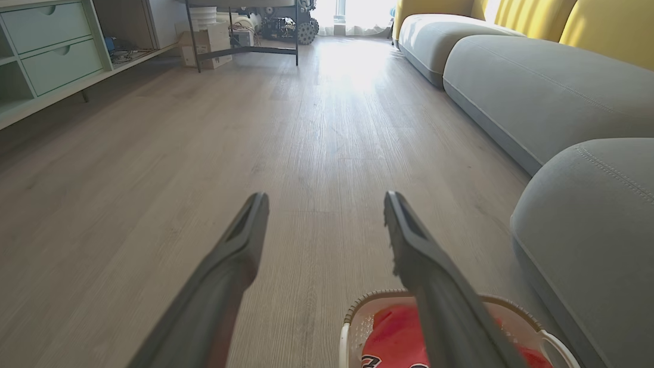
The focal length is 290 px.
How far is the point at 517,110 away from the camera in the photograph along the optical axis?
0.992 meters

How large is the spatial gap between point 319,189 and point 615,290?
2.324 feet

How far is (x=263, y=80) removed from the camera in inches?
75.17

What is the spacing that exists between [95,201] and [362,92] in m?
1.390

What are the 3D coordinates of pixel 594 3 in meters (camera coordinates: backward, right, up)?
(-1.230, 1.260, 0.848)

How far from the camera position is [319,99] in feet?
5.357

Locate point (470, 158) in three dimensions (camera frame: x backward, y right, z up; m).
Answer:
(-1.124, 0.563, 0.101)

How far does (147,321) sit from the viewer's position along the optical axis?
1.925 ft

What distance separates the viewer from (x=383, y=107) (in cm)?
155.4

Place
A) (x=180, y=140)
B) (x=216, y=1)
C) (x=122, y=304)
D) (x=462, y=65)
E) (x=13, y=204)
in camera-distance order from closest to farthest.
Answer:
(x=122, y=304), (x=13, y=204), (x=180, y=140), (x=462, y=65), (x=216, y=1)

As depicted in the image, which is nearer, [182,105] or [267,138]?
[267,138]

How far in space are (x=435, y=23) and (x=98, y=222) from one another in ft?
6.810

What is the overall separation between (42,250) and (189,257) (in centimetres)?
38.3

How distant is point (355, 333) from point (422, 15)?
2.581m

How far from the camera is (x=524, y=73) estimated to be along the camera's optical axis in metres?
0.971

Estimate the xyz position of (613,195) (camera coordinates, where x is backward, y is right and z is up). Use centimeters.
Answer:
(-43.0, 44.7, -2.0)

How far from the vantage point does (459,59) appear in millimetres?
1430

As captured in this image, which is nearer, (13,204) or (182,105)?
(13,204)

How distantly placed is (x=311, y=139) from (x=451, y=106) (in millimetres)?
868

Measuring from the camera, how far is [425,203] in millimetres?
894

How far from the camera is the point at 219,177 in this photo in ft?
3.259

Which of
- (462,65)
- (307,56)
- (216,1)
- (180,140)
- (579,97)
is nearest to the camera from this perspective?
(579,97)

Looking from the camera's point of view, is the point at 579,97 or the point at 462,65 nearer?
the point at 579,97
